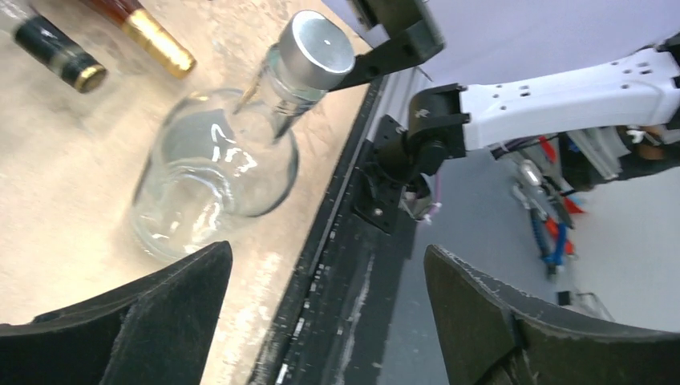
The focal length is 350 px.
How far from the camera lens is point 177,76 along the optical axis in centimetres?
34.2

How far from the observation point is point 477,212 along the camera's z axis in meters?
0.626

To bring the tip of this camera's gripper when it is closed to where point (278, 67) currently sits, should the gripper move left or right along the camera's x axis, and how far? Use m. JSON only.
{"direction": "left", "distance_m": 0.022}

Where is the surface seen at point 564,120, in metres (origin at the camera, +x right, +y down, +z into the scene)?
(0.236, -0.078, 0.368)

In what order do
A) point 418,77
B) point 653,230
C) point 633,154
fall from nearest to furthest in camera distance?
point 418,77, point 633,154, point 653,230

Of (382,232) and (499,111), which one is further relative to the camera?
(382,232)

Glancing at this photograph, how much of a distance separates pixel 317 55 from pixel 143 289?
0.108 metres

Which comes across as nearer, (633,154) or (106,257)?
(106,257)

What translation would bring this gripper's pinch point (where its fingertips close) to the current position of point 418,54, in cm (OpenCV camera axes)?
(5.0, -10.5, 5.1)

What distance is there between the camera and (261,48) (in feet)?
1.530

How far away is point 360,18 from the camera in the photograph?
264 mm

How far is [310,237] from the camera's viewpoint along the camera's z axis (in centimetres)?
40.1

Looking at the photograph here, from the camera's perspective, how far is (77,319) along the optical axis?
0.229ft

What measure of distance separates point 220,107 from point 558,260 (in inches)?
28.75

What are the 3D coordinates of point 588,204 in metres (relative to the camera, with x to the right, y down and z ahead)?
(1.830, 0.077, 2.576)

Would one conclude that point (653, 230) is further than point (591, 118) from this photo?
Yes

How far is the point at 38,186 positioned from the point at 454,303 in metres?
0.318

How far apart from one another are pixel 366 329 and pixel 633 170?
1.317 m

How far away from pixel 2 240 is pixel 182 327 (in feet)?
0.787

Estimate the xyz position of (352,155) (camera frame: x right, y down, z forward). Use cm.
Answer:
(1.1, -5.5, 49.7)

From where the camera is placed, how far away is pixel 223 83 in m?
0.407

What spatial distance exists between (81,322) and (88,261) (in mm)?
252

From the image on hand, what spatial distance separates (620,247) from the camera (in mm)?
2239

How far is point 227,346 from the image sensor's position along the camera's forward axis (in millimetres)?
305

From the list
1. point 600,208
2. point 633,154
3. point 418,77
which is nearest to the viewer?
point 418,77

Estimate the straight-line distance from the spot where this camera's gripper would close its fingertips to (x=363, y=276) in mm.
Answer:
282

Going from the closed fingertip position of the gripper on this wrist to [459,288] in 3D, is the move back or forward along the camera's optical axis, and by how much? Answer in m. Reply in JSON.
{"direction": "back", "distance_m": 0.044}
